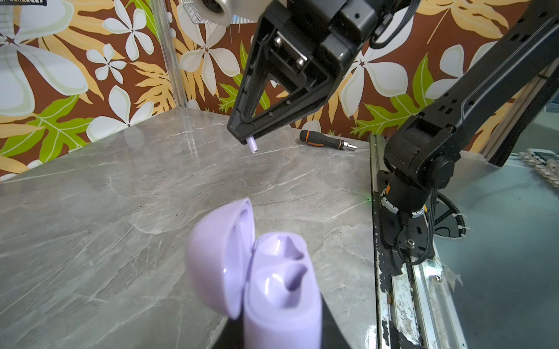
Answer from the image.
Estimate the camera's range to the spot at (386,319).
A) 232 mm B) 141 mm
A
Depth estimate for the lavender round plastic charging case at (281,286), please.
A) 62 mm B) 35 mm
A
Please report the distance between the lens and the spot at (343,71).
A) 184 mm B) 127 mm
B
How distant is the lavender round plastic charging case at (281,286) from the spot at (386,319)?
A) 466 mm B) 248 mm
B
Please report the distance between the lens and the spot at (369,97).
A) 375 mm B) 166 mm C) 250 mm D) 563 mm
D
From the viewpoint of this shot, is the spot at (86,66) under 390 mm away?
A) No B) Yes
A
